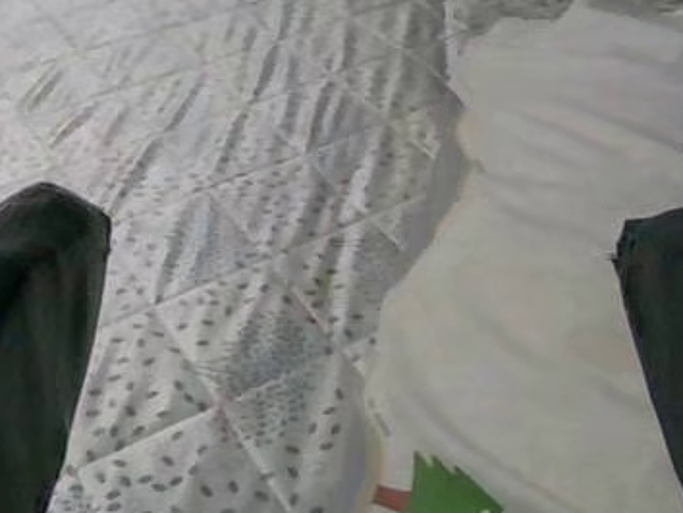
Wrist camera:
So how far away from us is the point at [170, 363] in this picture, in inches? Depth: 21.3 inches.
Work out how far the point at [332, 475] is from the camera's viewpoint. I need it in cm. Roughly 48.6 centimeters.
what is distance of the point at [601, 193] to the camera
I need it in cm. 43.0 centimeters, roughly.
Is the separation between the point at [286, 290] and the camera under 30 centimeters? no
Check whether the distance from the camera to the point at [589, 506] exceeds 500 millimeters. no
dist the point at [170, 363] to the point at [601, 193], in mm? It comes to 300 millimeters.
